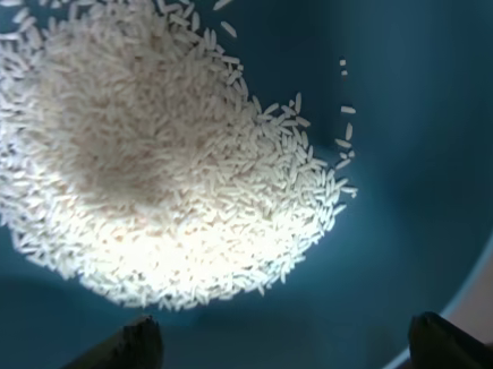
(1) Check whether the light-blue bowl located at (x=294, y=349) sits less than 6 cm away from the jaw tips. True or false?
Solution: true
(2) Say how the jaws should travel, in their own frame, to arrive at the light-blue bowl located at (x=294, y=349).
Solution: 0.5 cm to the right, 3.4 cm down, 2.6 cm forward
